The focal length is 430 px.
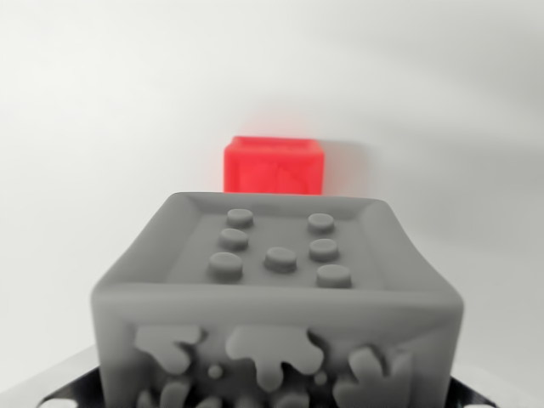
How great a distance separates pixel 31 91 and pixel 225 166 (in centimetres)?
14.0

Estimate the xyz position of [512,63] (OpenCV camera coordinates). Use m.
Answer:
(0.144, -0.087, 0.267)

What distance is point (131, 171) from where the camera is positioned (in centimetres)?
28.6

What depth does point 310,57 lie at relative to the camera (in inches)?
10.48

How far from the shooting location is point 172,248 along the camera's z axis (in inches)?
3.33

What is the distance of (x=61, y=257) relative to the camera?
0.993 ft

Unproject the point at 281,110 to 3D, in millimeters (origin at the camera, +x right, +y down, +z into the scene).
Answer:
(2, -61, 275)

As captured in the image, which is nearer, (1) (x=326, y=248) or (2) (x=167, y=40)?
(1) (x=326, y=248)

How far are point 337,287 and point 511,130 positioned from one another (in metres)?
0.255

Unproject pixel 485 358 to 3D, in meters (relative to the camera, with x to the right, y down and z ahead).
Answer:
(0.156, 0.115, 0.326)

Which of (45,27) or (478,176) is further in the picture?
(478,176)

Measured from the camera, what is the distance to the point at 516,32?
0.859ft

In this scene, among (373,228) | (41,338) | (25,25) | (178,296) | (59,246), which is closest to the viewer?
(178,296)

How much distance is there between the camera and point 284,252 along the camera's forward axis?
0.081 metres

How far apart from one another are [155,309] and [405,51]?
245 mm

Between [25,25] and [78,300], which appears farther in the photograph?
[78,300]

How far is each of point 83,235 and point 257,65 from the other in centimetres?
16.4

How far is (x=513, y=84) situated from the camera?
270mm

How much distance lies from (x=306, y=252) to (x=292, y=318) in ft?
0.064

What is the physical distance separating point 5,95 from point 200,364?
10.68 inches

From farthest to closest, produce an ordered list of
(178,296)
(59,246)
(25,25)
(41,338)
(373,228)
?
(41,338) > (59,246) > (25,25) > (373,228) > (178,296)

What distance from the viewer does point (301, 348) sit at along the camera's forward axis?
7.1 centimetres

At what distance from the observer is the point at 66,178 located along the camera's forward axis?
0.287 m
